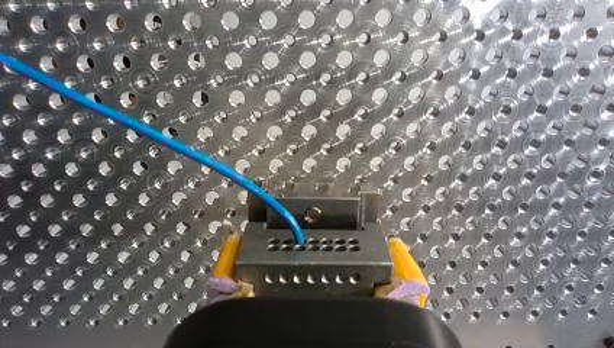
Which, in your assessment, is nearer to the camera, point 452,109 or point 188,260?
point 452,109

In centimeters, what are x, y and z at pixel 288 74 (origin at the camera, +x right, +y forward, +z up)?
(-1.1, 23.9, 6.1)

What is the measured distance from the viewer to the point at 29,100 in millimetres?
244

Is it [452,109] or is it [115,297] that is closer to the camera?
[452,109]

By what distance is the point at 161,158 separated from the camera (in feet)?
0.841

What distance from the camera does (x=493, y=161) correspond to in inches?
10.13

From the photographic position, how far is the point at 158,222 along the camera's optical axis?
271 millimetres

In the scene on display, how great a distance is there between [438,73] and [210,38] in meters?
0.124

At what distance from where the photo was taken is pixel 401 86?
9.49 inches

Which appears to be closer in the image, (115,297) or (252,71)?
(252,71)

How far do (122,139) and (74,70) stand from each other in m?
0.044

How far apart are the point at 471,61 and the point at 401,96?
0.133ft

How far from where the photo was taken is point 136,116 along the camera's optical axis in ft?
0.810

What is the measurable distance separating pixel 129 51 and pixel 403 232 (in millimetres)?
190

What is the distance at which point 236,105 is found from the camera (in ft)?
0.803

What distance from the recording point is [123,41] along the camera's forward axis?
23.2 cm

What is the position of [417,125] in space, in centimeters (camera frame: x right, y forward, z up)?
(6.2, 24.9, 3.5)
